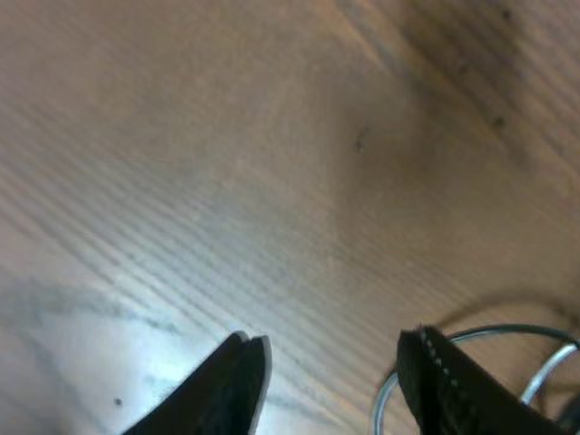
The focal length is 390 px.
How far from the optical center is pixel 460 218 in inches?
8.45

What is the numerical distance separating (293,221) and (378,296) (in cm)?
6.4

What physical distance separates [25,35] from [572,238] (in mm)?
320

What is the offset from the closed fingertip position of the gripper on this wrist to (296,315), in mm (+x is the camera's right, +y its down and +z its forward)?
(-5, 20, 123)

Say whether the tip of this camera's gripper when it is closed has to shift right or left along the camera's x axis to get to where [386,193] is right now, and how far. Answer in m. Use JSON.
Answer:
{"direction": "right", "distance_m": 0.045}

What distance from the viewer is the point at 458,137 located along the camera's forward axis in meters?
0.214

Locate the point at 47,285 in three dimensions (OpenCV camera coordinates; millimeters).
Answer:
(-128, 36, 221)

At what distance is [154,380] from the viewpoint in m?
0.221

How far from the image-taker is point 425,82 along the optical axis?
214 mm

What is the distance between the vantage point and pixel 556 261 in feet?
0.702

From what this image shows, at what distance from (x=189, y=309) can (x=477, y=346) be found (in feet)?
0.541

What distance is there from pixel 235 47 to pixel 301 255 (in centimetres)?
11.8

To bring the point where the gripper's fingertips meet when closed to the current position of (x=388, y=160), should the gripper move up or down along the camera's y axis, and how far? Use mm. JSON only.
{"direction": "up", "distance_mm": 66}

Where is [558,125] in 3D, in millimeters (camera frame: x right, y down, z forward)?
(156, -54, 212)

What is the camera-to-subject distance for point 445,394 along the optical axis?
0.071 meters

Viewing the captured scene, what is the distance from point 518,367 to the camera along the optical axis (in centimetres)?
21.6

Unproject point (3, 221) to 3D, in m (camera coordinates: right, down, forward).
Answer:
(-0.149, 0.002, 0.220)

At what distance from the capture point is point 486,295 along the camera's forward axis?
8.48 inches

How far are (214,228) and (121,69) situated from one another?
0.097m

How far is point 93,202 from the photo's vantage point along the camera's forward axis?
0.718ft

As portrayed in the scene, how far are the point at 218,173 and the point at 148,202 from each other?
40 mm

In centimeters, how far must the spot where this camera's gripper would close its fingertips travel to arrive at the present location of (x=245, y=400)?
2.1
